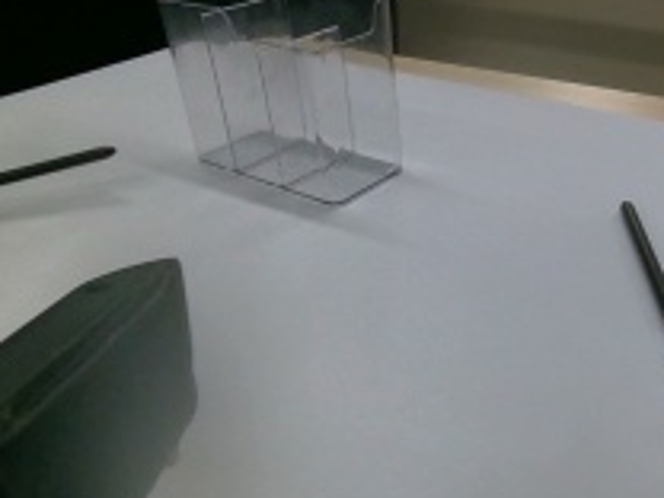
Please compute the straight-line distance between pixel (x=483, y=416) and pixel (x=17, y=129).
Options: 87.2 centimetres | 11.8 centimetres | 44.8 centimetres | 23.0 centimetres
44.8 centimetres
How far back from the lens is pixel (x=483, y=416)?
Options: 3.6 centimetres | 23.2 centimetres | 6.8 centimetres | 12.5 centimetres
23.2 centimetres
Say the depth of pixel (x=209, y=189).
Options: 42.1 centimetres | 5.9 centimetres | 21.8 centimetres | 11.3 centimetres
42.1 centimetres
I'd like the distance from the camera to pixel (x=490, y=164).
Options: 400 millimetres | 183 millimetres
400 millimetres
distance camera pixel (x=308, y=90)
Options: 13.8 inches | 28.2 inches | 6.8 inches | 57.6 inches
13.8 inches
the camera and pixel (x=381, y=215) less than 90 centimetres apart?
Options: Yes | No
Yes
